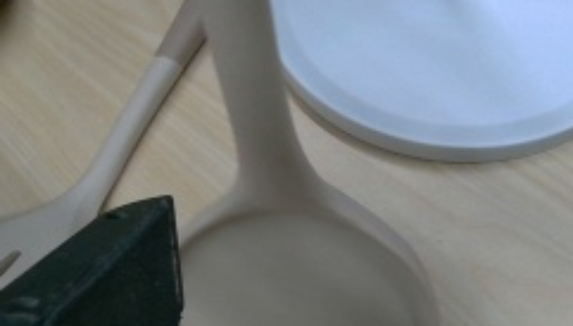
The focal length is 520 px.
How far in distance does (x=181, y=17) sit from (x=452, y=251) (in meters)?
0.18

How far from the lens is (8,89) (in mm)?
295

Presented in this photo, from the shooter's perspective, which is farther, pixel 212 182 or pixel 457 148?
pixel 212 182

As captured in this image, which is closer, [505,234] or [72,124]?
[505,234]

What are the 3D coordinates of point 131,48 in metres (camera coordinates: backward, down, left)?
(-0.295, -0.061, 0.081)

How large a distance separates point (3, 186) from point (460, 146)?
213 mm

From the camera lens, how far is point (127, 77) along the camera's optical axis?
0.937ft

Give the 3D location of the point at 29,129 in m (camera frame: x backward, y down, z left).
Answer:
(-0.279, -0.016, 0.126)

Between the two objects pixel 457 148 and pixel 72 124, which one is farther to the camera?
pixel 72 124

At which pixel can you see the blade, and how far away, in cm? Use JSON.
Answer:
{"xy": [303, 312], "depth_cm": 17.6}

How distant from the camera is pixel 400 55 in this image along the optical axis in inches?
9.86

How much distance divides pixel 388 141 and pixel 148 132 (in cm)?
11.8

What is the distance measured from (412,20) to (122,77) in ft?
0.50

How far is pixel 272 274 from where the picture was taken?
0.17 meters

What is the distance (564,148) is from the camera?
0.22 meters

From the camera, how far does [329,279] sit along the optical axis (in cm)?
16.9

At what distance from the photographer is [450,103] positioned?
232 millimetres

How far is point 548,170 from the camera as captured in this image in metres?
0.22
